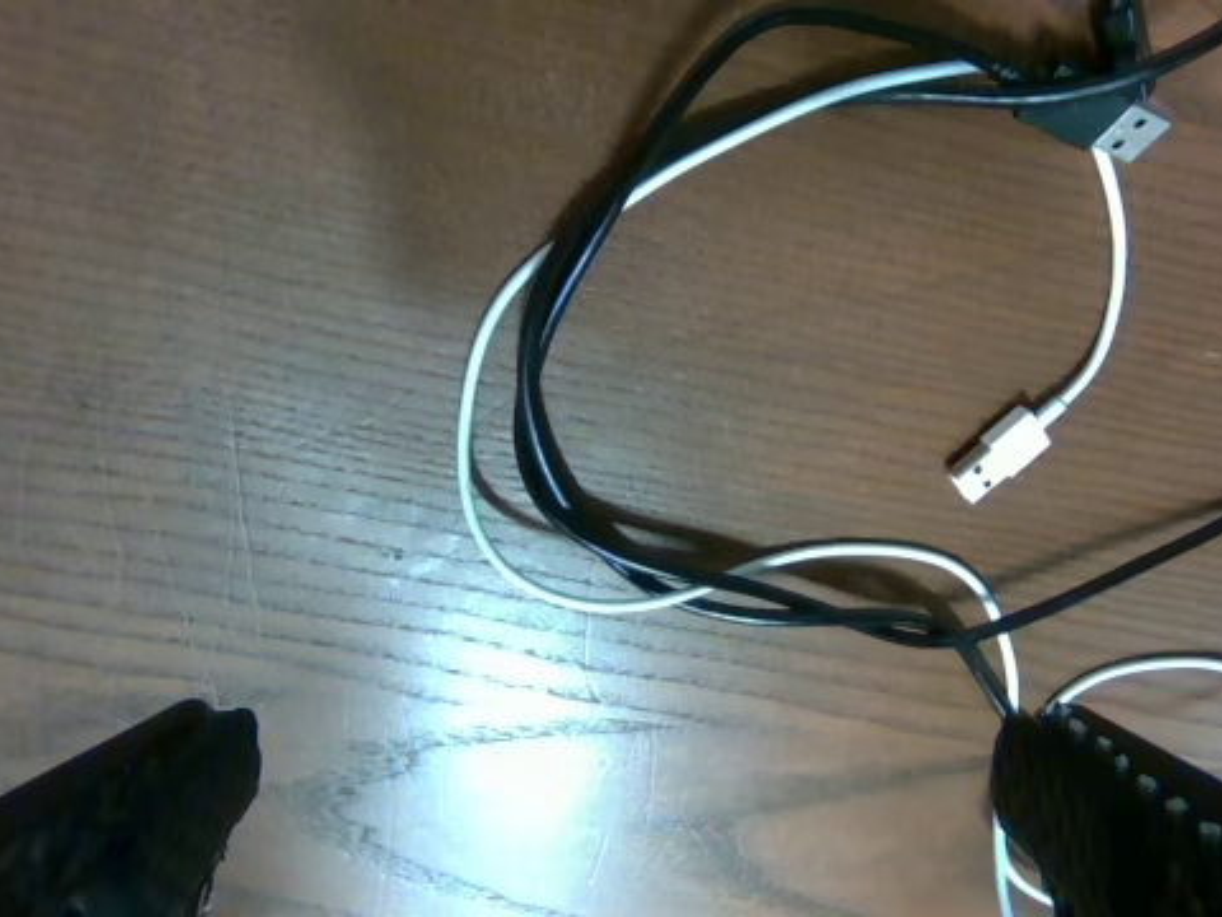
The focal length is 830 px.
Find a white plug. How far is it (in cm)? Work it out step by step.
Location: (1014, 441)
Opposite edges: (958, 490), (1039, 420)
Span in the image = sqrt((1039 - 958)**2 + (490 - 420)**2) = 107 px
Actual span ~ 2.7 cm
Depth = focal length * actual span / span in the image = 830 * 2.7 / 107 = 20.9 cm
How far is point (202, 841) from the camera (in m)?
0.09
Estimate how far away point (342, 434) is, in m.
0.19
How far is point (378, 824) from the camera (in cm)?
22.9
